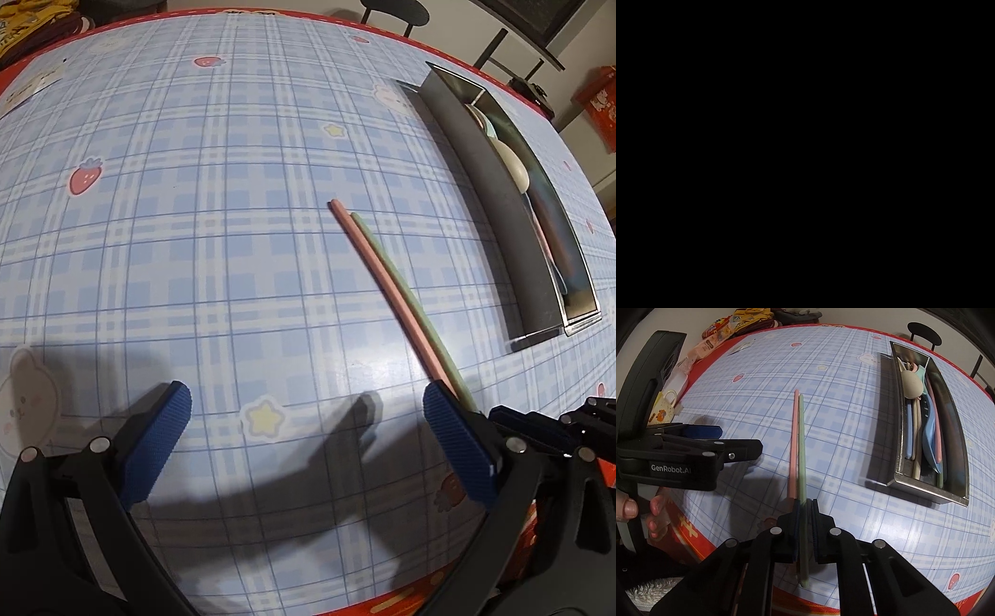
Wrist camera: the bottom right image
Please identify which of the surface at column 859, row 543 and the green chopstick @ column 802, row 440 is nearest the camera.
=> surface at column 859, row 543
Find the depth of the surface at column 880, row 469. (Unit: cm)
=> 13.3
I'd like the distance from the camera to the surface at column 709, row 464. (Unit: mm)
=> 63
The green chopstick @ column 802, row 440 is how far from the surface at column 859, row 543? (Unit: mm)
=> 117
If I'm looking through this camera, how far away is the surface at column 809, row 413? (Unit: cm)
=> 17.2
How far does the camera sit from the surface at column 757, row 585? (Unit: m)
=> 0.040
